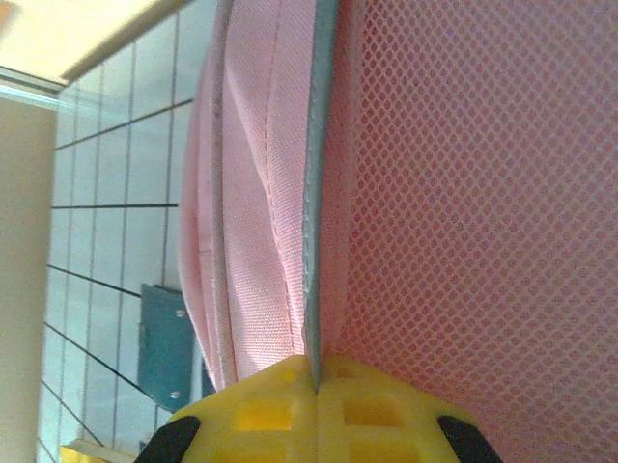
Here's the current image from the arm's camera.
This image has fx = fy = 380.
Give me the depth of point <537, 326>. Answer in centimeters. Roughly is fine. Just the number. 7
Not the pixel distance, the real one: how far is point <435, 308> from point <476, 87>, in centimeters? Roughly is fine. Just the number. 5
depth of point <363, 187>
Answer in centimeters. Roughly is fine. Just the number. 8
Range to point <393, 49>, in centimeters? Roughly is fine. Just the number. 8
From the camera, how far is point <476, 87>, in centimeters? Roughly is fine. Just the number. 8
